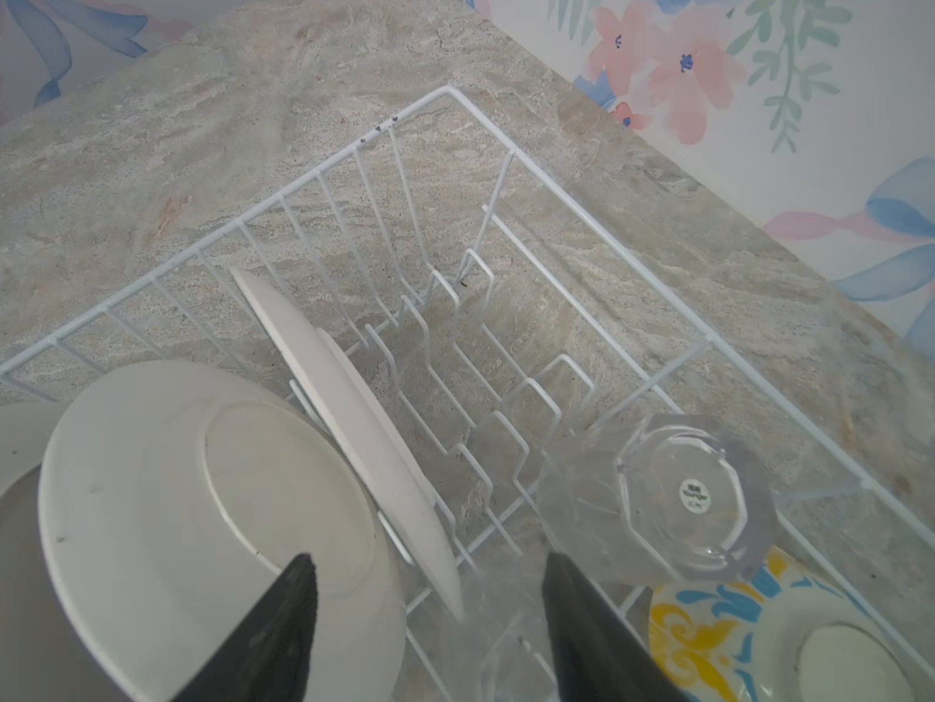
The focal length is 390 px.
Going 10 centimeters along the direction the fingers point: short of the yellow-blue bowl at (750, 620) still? Nope
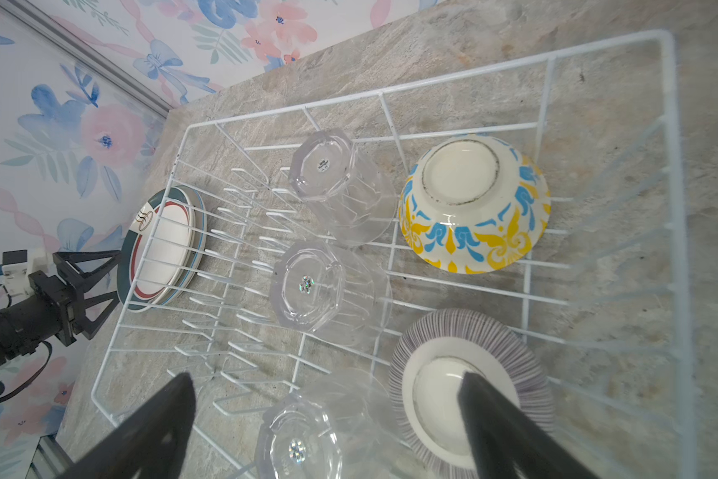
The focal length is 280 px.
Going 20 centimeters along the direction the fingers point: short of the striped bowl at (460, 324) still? Nope
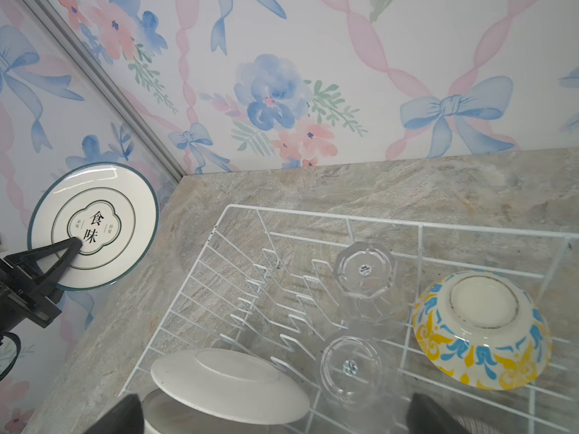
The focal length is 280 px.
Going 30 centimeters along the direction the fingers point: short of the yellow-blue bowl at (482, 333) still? Nope
